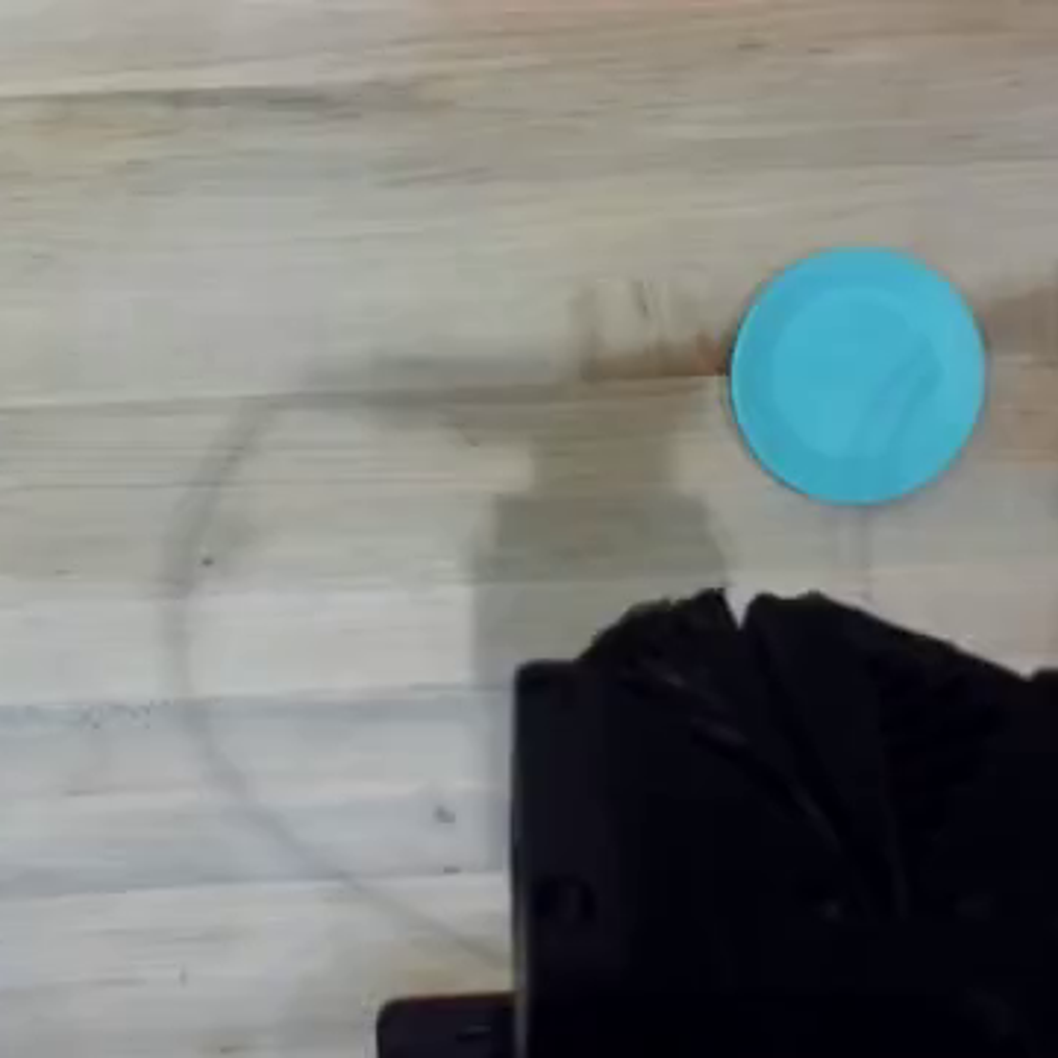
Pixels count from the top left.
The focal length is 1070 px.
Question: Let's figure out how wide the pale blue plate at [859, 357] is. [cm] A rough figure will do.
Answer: 11

